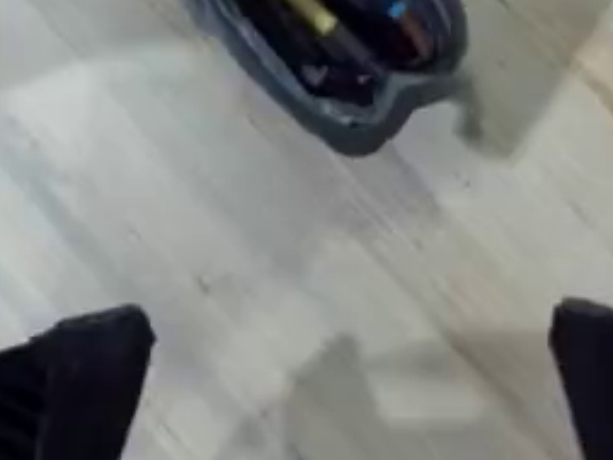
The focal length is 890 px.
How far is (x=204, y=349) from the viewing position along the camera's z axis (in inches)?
17.90

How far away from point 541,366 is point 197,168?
20.1 cm

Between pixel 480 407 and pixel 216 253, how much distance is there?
15.5 centimetres

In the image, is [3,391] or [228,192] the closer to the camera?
[3,391]

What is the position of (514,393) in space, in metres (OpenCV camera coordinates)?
(0.103, 0.081, 0.433)

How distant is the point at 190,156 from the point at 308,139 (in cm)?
6.2

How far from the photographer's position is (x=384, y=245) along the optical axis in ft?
1.464

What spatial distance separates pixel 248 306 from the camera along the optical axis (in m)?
0.453

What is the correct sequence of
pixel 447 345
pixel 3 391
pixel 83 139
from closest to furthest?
pixel 3 391 < pixel 447 345 < pixel 83 139

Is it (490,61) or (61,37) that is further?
(61,37)

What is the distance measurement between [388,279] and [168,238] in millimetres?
116

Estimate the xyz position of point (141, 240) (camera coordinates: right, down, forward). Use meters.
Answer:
(-0.085, 0.006, 0.463)

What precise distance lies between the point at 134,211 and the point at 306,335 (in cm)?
11.0

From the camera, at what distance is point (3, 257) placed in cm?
47.2

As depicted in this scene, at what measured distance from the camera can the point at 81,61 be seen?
0.473 m

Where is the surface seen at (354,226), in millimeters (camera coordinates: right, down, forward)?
(25, -2, 449)

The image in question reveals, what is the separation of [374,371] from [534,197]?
118 mm

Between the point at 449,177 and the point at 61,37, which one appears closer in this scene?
the point at 449,177

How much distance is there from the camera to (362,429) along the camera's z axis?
441mm

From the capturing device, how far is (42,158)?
18.61 inches

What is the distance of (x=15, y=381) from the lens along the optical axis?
0.152m

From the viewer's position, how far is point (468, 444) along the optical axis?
1.423 ft

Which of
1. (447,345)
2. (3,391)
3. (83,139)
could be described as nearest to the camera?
(3,391)
